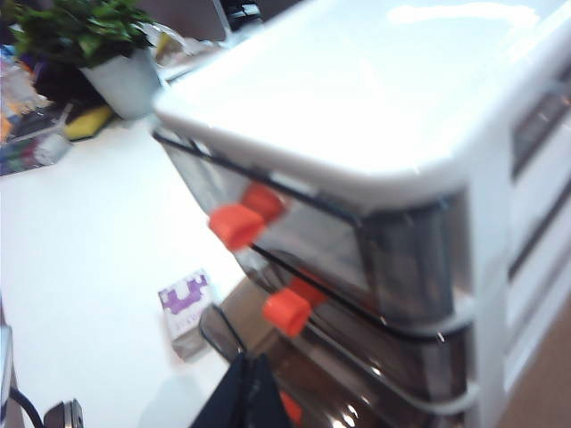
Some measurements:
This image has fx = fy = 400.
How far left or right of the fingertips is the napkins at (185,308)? 0.094m left
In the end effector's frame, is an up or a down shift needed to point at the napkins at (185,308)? down
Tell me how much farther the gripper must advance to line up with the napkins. 0.212m
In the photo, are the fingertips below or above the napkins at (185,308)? below
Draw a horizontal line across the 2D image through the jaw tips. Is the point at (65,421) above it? no
